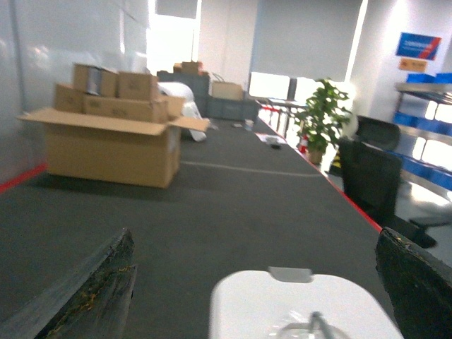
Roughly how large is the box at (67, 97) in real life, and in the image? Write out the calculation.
Physical span ≈ 11.0 cm
Opposite edges: (53, 96), (82, 99)
Span in the image = √((82 - 53)² + (99 - 96)²) = 29 px
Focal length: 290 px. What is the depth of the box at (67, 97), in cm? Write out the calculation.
Depth = focal length × physical span / span in the image = 290 × 11.0 / 29 = 110.0 cm
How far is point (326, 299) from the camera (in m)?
0.390
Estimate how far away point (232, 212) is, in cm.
97.4
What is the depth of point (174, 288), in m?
0.602
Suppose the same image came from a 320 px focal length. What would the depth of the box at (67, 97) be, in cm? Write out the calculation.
Depth = focal length × physical span / span in the image = 320 × 11.0 / 29 = 121.4 cm
